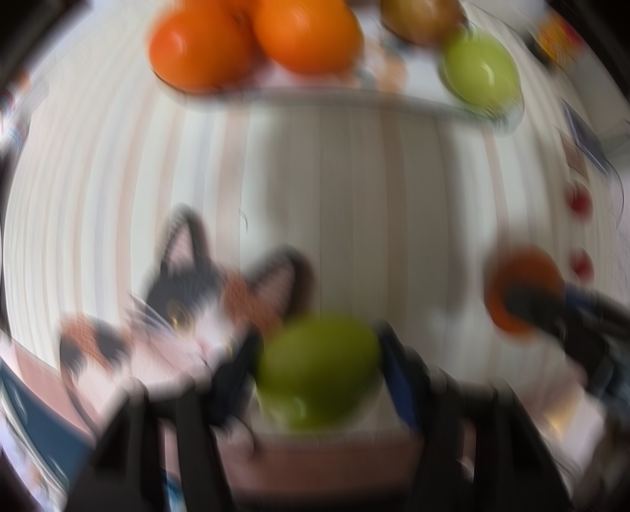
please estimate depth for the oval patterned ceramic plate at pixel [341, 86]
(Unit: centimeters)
11.3
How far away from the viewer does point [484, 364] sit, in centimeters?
13.6
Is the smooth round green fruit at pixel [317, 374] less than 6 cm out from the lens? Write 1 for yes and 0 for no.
0
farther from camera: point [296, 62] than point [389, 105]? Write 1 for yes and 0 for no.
0
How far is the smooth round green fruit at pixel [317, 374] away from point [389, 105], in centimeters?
15.7
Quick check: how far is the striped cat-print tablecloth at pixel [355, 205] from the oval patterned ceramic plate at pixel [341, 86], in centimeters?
7.5
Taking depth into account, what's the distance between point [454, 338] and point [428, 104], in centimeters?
14.6
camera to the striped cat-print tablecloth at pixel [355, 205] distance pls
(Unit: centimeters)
12.8
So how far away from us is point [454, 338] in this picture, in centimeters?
13.3
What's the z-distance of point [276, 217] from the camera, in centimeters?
12.6
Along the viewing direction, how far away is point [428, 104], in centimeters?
10.6
